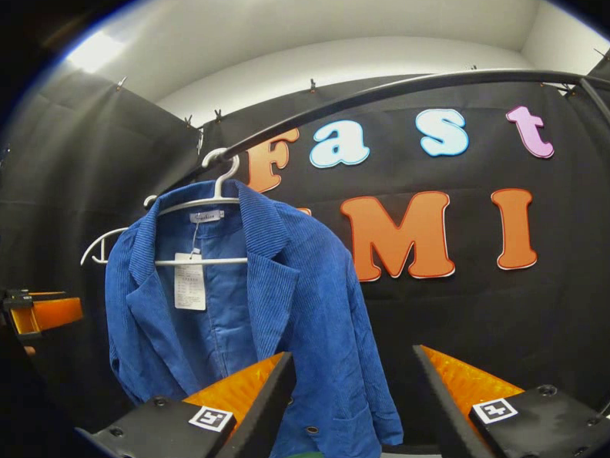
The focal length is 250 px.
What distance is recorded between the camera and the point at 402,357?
0.724 m

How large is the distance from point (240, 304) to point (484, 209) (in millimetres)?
812

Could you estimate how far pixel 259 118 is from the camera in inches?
43.04

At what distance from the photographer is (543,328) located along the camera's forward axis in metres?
0.510

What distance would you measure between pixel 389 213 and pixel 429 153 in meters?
0.320

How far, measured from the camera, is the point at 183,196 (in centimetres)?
35.4

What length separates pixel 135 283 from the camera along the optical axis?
30.2 cm

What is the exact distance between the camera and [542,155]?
0.604 m

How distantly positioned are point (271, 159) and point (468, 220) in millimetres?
811

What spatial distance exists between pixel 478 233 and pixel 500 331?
41.4cm

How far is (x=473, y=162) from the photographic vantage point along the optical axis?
73.5 cm

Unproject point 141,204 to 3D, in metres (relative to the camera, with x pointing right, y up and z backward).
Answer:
(-0.811, 0.150, -1.017)

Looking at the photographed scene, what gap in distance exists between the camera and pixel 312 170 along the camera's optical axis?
37.13 inches

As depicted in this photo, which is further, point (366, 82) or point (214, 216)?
point (366, 82)

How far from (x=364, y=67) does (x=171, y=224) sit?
151.9 cm

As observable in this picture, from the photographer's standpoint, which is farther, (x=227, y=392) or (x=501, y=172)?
(x=501, y=172)

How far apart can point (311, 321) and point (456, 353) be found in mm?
693

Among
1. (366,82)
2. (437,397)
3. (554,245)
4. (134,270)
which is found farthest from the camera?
(366,82)

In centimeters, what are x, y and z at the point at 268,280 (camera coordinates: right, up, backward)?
(-5.0, -7.5, -31.8)

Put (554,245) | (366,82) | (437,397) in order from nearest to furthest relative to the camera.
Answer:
(437,397), (554,245), (366,82)

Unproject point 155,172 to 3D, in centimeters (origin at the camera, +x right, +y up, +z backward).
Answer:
(-75.5, 32.9, -104.8)

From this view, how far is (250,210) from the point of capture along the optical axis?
34.5cm
